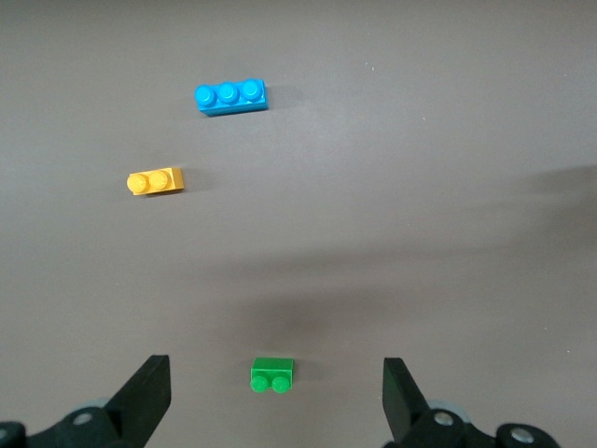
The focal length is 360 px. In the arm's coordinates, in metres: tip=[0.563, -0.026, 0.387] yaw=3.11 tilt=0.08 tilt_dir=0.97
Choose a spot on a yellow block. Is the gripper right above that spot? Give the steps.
Yellow block: at (164, 179)
Where the gripper would land: (305, 229)
Gap right in the image ≈ -0.192 m
Gap up in the image ≈ 0.080 m
Image right, in the arm's axes = (cos(yaw), sin(yaw)) = (cos(3.11), sin(3.11)) = (-1.000, 0.032)
Image up, in the arm's axes = (-sin(yaw), cos(yaw)) = (-0.032, -1.000)
Move = gap right * image right + gap up * image up = -0.192 * (-1.000, 0.032) + 0.080 * (-0.032, -1.000) = (0.189, -0.086) m
Target = tip + move = (0.563, -0.026) + (0.189, -0.086) = (0.752, -0.112) m
Distance to move = sqrt(0.189^2 + (-0.086)^2) = 0.208 m
Lined up (within 0.02 m)? 0.208 >= 0.02, so no
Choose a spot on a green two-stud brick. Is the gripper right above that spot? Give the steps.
Green two-stud brick: at (270, 372)
Where the gripper would land: (305, 229)
Gap right in the image ≈ -0.053 m
Gap up in the image ≈ -0.210 m
Image right, in the arm's axes = (cos(yaw), sin(yaw)) = (cos(3.11), sin(3.11)) = (-1.000, 0.032)
Image up, in the arm's axes = (-sin(yaw), cos(yaw)) = (-0.032, -1.000)
Move = gap right * image right + gap up * image up = -0.053 * (-1.000, 0.032) + (-0.210) * (-0.032, -1.000) = (0.060, 0.208) m
Target = tip + move = (0.563, -0.026) + (0.060, 0.208) = (0.623, 0.182) m
Distance to move = sqrt(0.060^2 + 0.208^2) = 0.216 m
Lined up (within 0.02 m)? 0.216 >= 0.02, so no
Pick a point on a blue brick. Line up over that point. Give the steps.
Blue brick: at (229, 97)
Where the gripper would land: (305, 229)
Gap right in the image ≈ -0.097 m
Gap up in the image ≈ 0.186 m
Image right, in the arm's axes = (cos(yaw), sin(yaw)) = (cos(3.11), sin(3.11)) = (-1.000, 0.032)
Image up, in the arm's axes = (-sin(yaw), cos(yaw)) = (-0.032, -1.000)
Move = gap right * image right + gap up * image up = -0.097 * (-1.000, 0.032) + 0.186 * (-0.032, -1.000) = (0.091, -0.189) m
Target = tip + move = (0.563, -0.026) + (0.091, -0.189) = (0.654, -0.215) m
Distance to move = sqrt(0.091^2 + (-0.189)^2) = 0.210 m
Lined up before moving (within 0.02 m)? 0.210 >= 0.02, so no
